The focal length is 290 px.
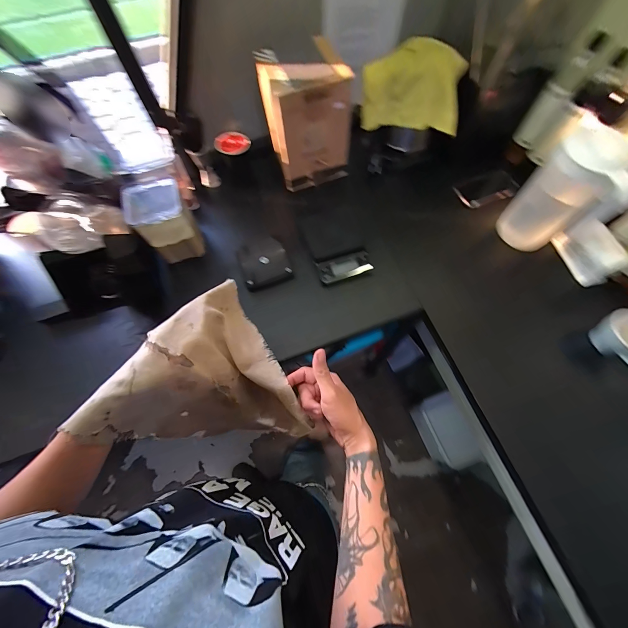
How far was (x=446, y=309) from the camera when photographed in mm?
757

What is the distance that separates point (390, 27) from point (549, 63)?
411 millimetres

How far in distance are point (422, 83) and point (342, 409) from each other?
0.765 meters

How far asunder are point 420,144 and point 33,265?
1126 mm

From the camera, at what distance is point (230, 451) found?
139.9 cm

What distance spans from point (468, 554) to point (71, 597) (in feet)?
5.116

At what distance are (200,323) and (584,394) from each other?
2.586 ft

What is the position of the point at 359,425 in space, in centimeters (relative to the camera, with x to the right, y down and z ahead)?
(6.2, 15.0, 38.5)

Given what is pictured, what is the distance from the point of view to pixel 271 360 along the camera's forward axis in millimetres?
436

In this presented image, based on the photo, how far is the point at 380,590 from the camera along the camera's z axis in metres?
0.295

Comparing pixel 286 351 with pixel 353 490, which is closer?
pixel 353 490

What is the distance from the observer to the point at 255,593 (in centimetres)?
21.0

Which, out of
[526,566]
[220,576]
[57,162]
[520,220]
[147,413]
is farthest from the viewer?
[526,566]

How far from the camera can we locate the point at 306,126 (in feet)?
2.152

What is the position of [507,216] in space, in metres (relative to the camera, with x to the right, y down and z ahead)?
(0.480, -0.241, 0.709)

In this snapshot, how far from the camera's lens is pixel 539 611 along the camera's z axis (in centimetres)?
105.3

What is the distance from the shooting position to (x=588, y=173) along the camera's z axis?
1.843ft

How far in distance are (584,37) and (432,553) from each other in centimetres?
176.2

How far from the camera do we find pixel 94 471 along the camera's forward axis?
39.2cm

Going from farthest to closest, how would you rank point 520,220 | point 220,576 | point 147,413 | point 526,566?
point 526,566, point 520,220, point 147,413, point 220,576

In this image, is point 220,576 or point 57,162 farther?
point 57,162

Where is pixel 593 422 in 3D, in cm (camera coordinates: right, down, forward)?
(63.5, 24.5, 65.0)

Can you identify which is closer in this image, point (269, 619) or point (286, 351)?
point (269, 619)
